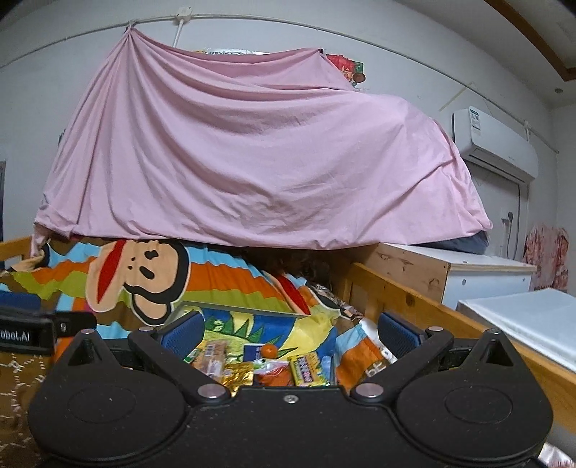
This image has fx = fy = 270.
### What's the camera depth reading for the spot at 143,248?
Approx. 0.677 meters

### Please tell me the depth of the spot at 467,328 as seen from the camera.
Approx. 0.325 meters

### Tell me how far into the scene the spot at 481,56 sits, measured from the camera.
Approx. 1.205 meters

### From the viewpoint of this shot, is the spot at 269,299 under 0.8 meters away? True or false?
True

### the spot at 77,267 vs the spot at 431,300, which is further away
The spot at 77,267

